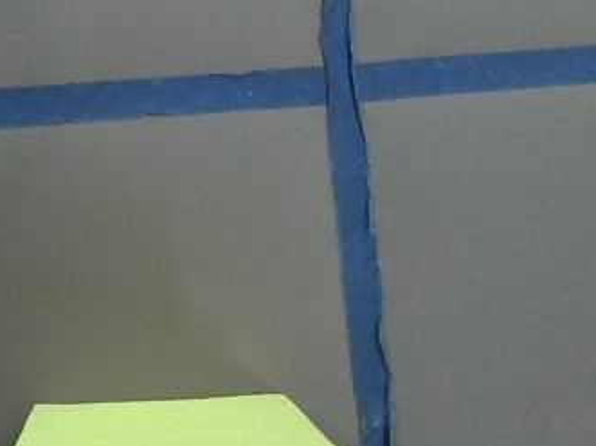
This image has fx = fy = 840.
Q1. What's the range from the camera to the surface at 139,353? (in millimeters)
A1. It's roughly 201 mm from the lens.

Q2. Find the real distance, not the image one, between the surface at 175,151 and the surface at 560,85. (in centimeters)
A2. Close to 10.1 cm.

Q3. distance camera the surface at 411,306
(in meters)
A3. 0.215 m or so.

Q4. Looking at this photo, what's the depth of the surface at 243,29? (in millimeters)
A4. It's 207 mm away.

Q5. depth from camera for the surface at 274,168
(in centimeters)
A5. It's about 20.8 cm away.

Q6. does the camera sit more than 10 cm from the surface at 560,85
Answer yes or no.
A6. Yes.

